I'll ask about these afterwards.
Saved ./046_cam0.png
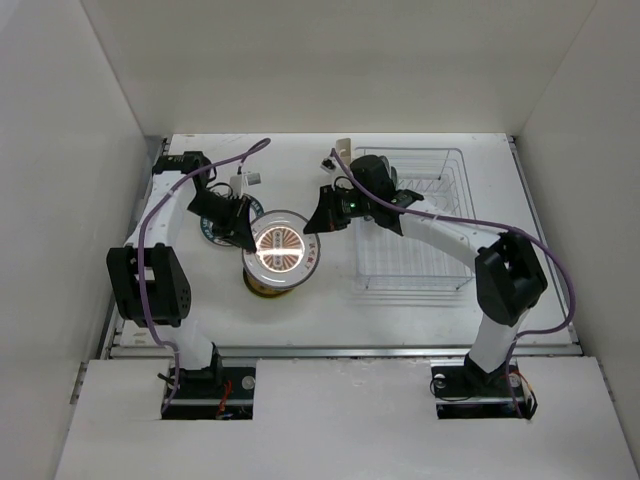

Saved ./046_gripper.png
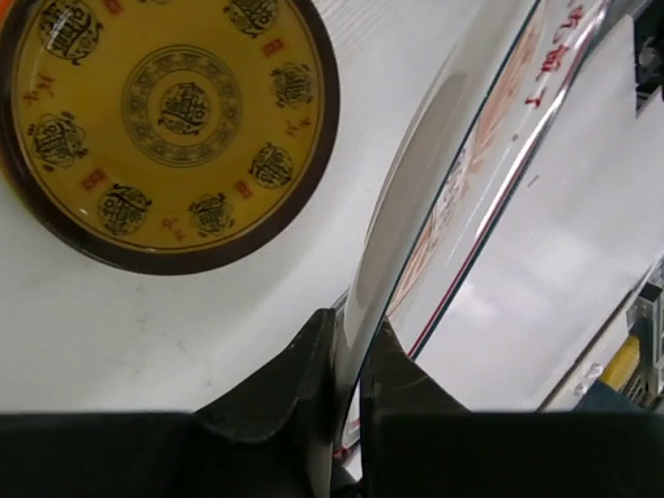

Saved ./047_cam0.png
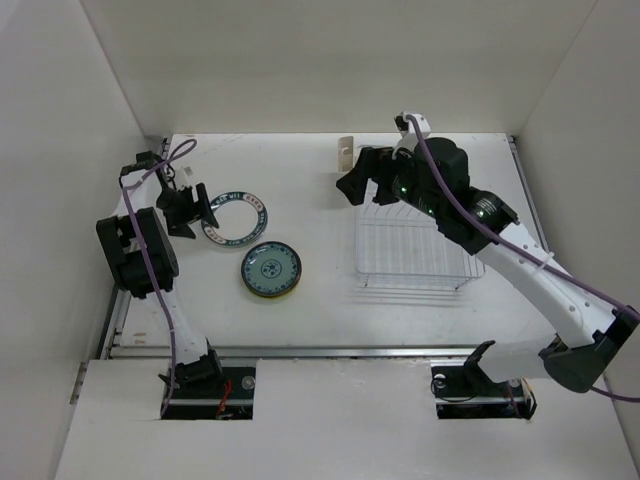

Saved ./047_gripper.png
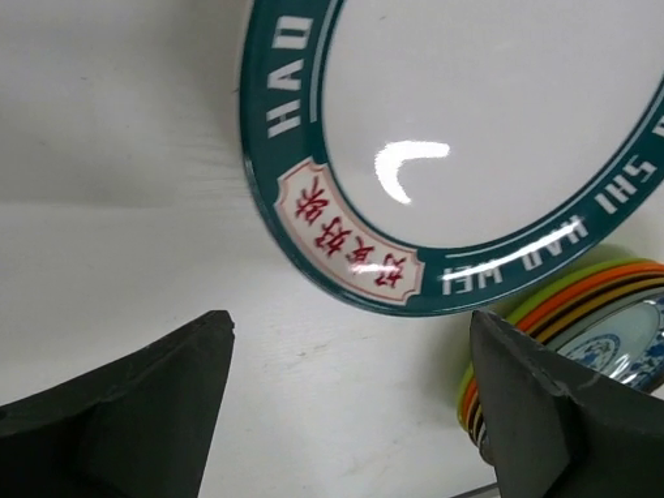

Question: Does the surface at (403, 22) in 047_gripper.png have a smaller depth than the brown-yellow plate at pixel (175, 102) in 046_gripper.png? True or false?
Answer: True.

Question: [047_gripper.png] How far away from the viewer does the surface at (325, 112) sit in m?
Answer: 0.155

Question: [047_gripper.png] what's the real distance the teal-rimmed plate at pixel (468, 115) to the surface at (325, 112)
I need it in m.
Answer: 0.056

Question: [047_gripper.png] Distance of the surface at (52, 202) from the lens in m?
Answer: 0.154

